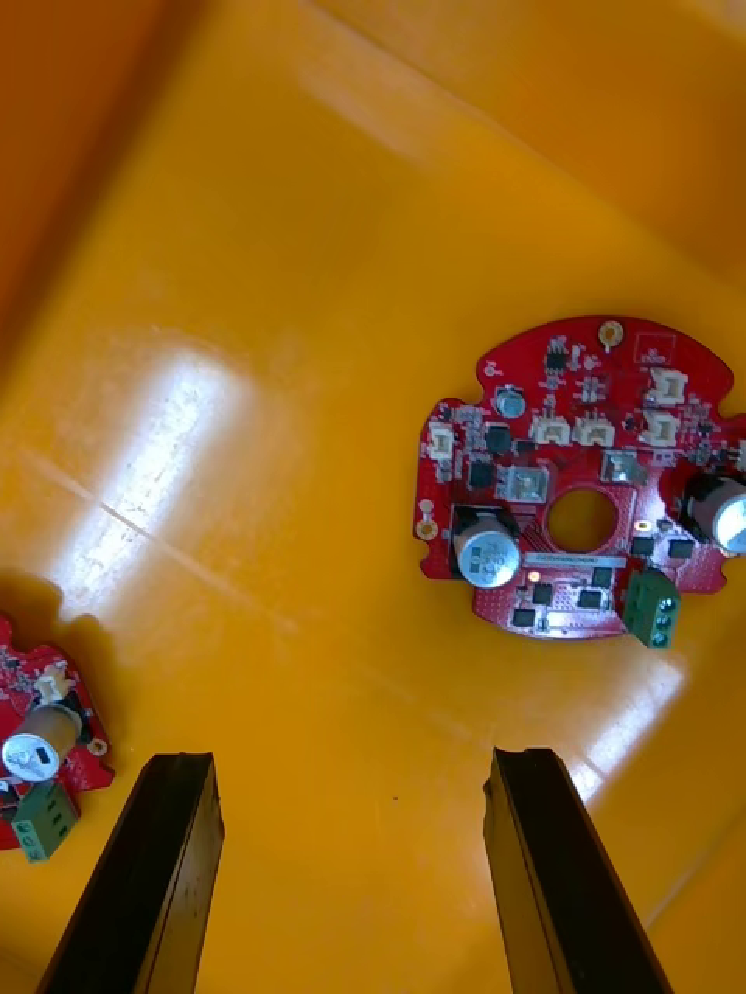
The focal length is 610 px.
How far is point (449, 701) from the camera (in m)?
0.18
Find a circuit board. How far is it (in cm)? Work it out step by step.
Position in the image: (645, 420)
Opposite edges: (579, 317), (579, 637)
Span in the image = 637 − 317 = 320 px
True span ≈ 8.9 cm
Distance from the camera = focal length × true span ÷ span in the image = 610 × 8.9 ÷ 320 = 17.0 cm
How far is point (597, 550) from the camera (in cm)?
16.8
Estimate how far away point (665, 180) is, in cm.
14.3
